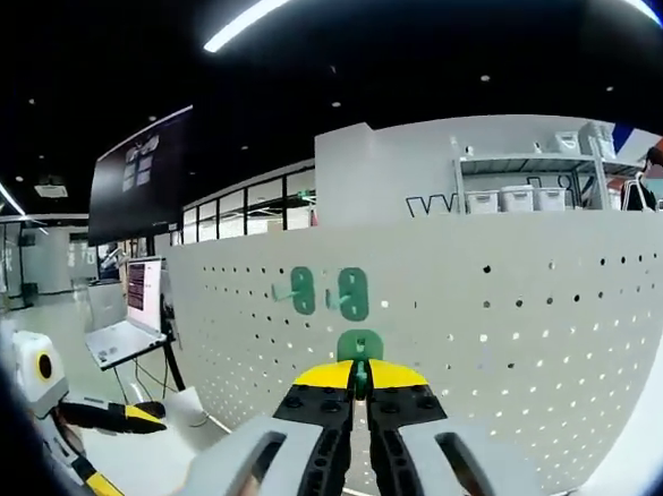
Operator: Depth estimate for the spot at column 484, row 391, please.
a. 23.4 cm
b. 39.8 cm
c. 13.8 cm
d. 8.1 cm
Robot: c.
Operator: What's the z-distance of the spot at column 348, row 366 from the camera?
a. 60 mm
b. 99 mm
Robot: b.
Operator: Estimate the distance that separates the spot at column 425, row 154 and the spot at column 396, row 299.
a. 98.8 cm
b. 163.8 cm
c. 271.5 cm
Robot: c.
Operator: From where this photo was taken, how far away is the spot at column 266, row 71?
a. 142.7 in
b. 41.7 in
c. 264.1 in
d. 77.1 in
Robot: d.
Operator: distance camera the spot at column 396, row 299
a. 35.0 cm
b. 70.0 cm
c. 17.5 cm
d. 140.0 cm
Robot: c.
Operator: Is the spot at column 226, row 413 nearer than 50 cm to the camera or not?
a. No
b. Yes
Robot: b.
